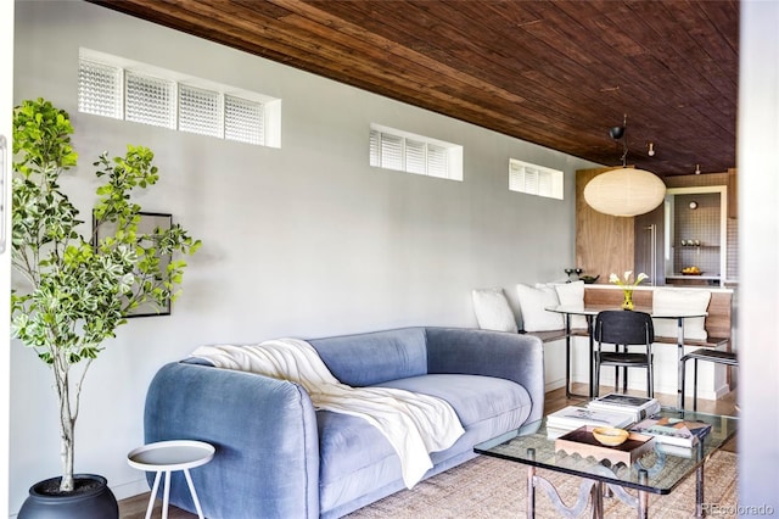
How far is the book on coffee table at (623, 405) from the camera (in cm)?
325.4
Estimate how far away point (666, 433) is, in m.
2.908
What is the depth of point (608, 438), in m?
2.635
